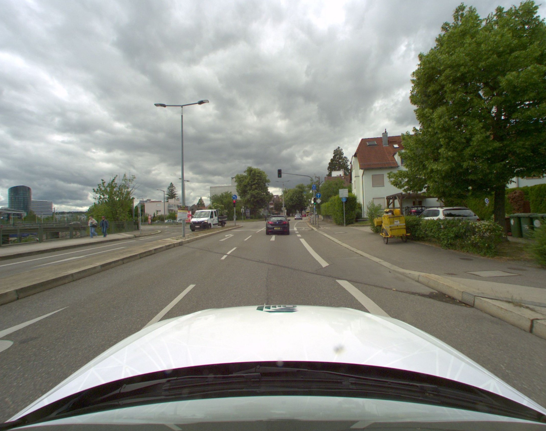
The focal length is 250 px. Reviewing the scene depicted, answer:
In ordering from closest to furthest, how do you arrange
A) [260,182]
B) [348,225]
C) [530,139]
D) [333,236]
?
[530,139] → [333,236] → [348,225] → [260,182]

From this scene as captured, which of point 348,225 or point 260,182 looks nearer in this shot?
point 348,225

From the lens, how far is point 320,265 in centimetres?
729

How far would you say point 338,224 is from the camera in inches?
1040

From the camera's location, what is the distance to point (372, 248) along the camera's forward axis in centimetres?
996

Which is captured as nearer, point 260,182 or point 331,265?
point 331,265

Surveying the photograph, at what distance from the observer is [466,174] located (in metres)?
7.39

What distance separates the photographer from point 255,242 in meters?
13.2

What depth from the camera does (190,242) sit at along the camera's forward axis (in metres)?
13.7

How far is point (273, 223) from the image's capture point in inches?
668

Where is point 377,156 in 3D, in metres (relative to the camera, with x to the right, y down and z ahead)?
(12.78, -7.14, 29.93)

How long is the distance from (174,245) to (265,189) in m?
56.8

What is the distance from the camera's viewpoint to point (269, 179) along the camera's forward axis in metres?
70.3

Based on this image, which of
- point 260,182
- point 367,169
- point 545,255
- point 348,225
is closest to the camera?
point 545,255

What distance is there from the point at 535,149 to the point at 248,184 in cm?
6244

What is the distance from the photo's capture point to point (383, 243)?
10.9 meters

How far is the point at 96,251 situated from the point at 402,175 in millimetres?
14162

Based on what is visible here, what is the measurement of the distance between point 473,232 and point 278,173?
22.3 metres

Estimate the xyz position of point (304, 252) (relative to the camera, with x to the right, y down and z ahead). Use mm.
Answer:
(1228, 1435, 9586)

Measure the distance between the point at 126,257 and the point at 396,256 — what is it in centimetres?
884

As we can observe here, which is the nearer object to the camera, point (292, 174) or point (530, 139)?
point (530, 139)

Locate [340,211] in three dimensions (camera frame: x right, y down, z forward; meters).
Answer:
(6.46, -0.41, 23.56)

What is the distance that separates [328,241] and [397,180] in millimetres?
4836
